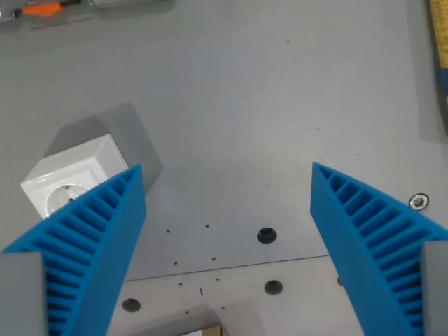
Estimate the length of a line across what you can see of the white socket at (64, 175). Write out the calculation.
True size ≈ 7.5 cm
Edge pixels: (28, 197), (116, 145)
Apparent size = √((116 - 28)² + (197 - 145)²) = 102 px
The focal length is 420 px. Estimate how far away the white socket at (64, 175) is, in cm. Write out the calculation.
Distance = focal length · true size / apparent size = 420 · 7.5 / 102 = 30.9 cm
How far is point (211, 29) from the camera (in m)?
0.308
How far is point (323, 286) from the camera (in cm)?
41.3
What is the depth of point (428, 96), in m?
0.332
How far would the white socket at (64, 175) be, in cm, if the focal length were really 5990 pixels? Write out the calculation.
Distance = focal length · true size / apparent size = 5990 · 7.5 / 102 = 440.4 cm
